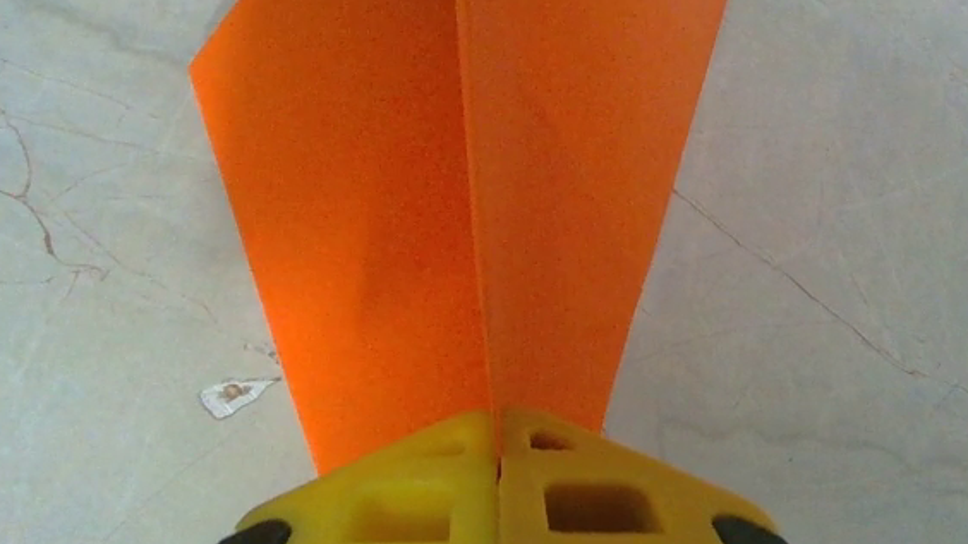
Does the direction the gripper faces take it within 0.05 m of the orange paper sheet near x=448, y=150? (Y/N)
Y
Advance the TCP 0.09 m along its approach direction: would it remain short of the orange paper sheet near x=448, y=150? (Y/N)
N
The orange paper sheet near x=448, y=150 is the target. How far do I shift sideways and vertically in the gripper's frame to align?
0.009 m to the left / 0.027 m up
